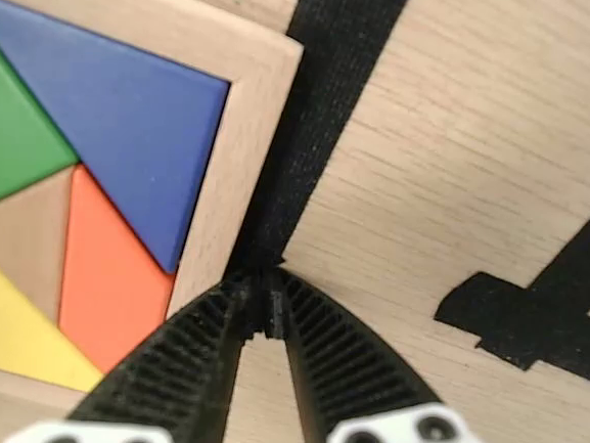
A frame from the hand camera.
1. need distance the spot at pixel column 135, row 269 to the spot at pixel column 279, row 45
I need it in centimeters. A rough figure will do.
6
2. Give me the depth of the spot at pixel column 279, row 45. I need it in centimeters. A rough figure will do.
8
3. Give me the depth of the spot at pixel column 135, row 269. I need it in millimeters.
110
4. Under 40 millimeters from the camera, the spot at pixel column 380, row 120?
no
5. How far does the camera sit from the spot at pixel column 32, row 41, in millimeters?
85
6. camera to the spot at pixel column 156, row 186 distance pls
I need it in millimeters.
98
